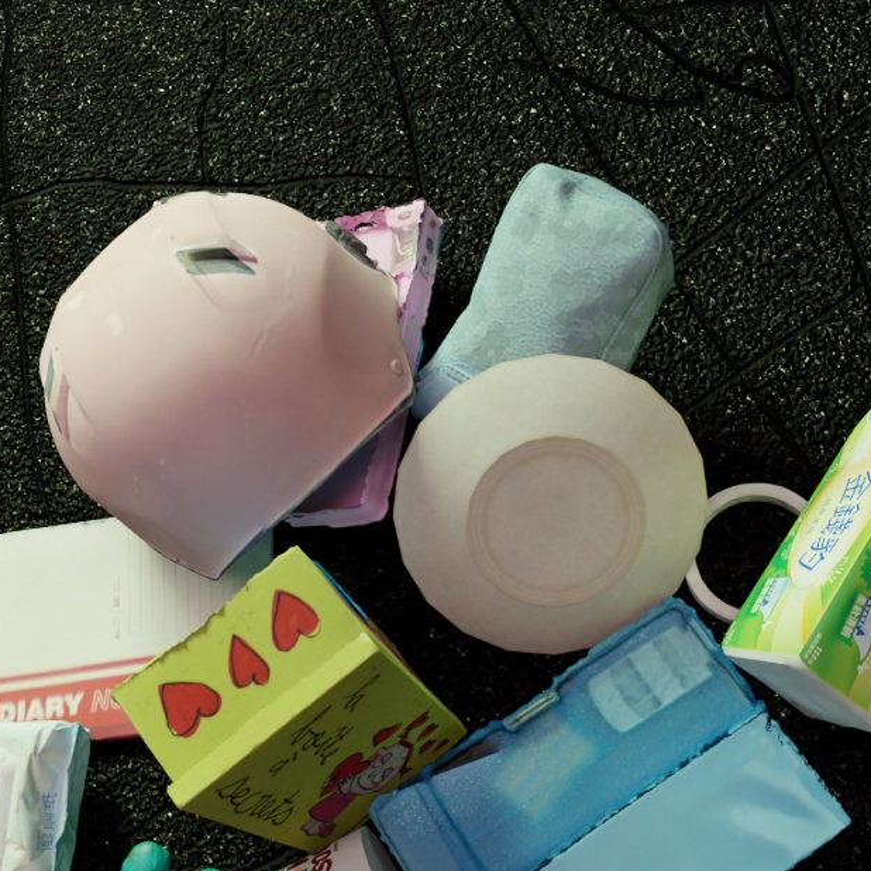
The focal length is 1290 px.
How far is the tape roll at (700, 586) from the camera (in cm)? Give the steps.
Edges: (780, 485), (703, 609)
Real span ≈ 9.1 cm
Span in pixels = √((780 - 703)² + (609 - 485)²) = 146 px
Distance from the camera = focal length · real span / span in pixels = 1290 · 9.1 / 146 = 80.4 cm
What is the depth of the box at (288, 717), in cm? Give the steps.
Edges: (176, 807), (383, 634)
Real span ≈ 14.7 cm
Span in pixels = √((383 - 176)² + (807 - 634)²) = 270 px
Distance from the camera = focal length · real span / span in pixels = 1290 · 14.7 / 270 = 70.2 cm
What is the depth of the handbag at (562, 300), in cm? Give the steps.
Edges: (552, 164), (420, 418)
Real span ≈ 18.0 cm
Span in pixels = √((552 - 420)² + (418 - 164)²) = 286 px
Distance from the camera = focal length · real span / span in pixels = 1290 · 18.0 / 286 = 81.2 cm
